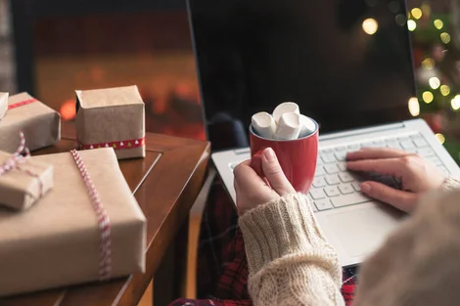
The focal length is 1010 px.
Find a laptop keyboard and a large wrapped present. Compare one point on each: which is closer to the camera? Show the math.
Laptop keyboard: at (346, 181), depth ≈ 140.3 cm
Large wrapped present: at (28, 237), depth ≈ 106.0 cm
Depths: 106.0 < 140.3
Closer to the camera: large wrapped present
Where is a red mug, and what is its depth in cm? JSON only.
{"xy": [290, 156], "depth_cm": 128.9}
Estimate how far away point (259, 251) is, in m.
1.205
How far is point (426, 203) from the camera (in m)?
0.866
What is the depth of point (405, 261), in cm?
86.3
